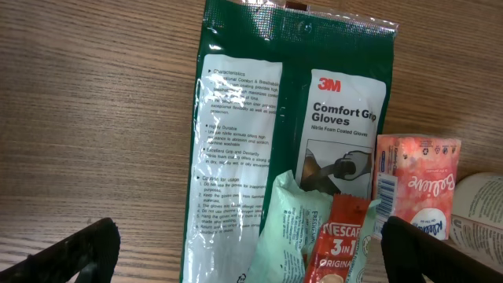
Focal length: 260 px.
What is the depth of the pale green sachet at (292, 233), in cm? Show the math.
Real size ≈ 3.1 cm
Edge pixels: (265, 225), (315, 240)
Size in the image = √((315 − 265)² + (240 − 225)²) = 52 px
Distance = focal length × real size ÷ size in the image = 260 × 3.1 ÷ 52 = 15.5 cm
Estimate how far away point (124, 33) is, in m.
0.17
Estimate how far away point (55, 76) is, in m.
0.16
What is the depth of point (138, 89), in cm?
16.9
